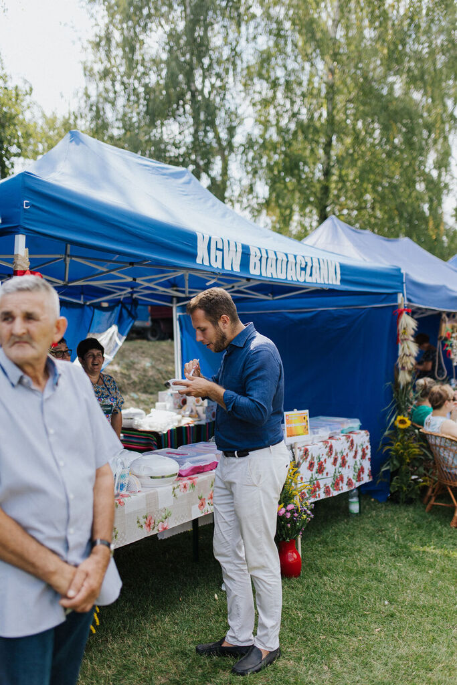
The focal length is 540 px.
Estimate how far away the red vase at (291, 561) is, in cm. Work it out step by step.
Endpoints: (290, 540), (295, 577)
Actual size: about 25.6 cm
Apparent size = sqrt((295 - 290)^2 + (577 - 540)^2) = 37 px
Distance = focal length * actual size / apparent size = 540 * 25.6 / 37 = 373.6 cm
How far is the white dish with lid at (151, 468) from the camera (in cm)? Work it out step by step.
Endpoints: (129, 470), (179, 470)
Actual size: about 27.8 cm
Apparent size = 179 - 129 = 50 px
Distance = focal length * actual size / apparent size = 540 * 27.8 / 50 = 300.2 cm
